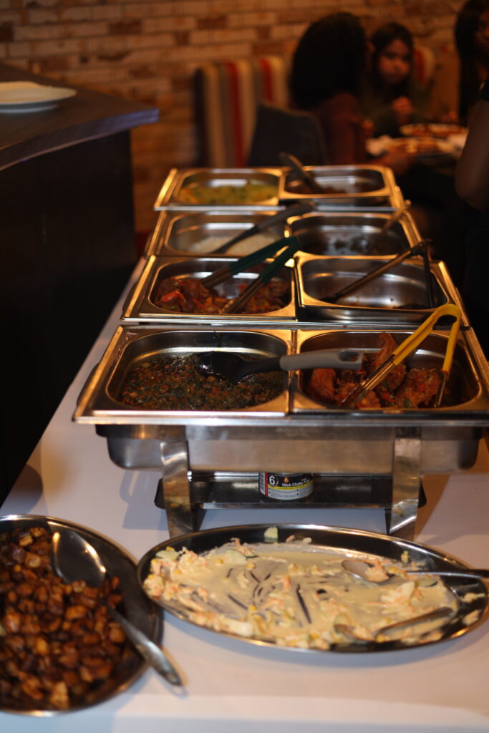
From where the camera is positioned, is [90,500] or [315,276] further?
[315,276]

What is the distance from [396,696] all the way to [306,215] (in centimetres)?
140

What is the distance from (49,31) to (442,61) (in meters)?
2.31

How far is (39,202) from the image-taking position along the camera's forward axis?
1.94 metres

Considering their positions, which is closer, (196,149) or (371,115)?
(371,115)

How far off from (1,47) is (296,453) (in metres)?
3.60

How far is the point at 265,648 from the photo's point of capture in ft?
2.92

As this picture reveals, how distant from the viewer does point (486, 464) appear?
1.24m

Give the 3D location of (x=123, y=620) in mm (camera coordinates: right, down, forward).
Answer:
(-143, 300, 861)

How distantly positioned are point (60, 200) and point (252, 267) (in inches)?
28.0

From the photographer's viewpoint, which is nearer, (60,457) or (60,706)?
(60,706)

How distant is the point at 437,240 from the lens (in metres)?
3.51

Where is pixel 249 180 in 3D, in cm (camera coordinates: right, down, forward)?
(2, -65, 253)

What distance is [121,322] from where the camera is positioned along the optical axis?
4.35ft

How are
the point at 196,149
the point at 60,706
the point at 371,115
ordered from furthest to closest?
1. the point at 196,149
2. the point at 371,115
3. the point at 60,706

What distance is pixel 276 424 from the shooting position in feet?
3.11

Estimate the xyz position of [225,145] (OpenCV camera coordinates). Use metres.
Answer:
(-0.11, -1.27, 4.20)

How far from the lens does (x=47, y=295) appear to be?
2037mm

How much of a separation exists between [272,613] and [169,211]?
144 cm

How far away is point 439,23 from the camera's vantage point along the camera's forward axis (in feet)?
14.9

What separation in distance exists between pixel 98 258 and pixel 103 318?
0.80 ft

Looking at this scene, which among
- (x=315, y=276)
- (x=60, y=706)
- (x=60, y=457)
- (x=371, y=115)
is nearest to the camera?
(x=60, y=706)

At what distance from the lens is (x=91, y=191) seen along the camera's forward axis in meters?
2.31
